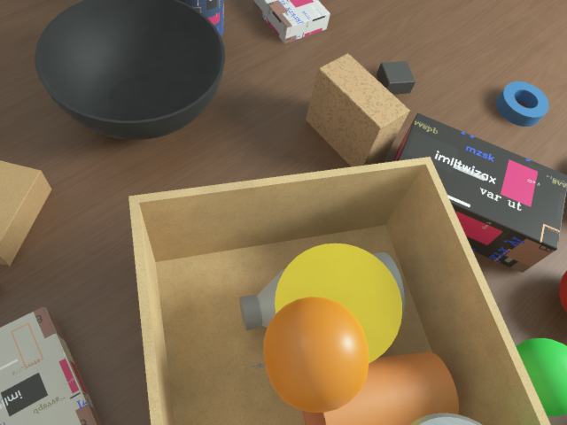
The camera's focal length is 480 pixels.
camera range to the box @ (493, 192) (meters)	0.490
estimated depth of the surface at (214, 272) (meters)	0.475
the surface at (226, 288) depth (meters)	0.468
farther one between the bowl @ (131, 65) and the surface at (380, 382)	bowl @ (131, 65)
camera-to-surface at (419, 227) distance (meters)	0.452
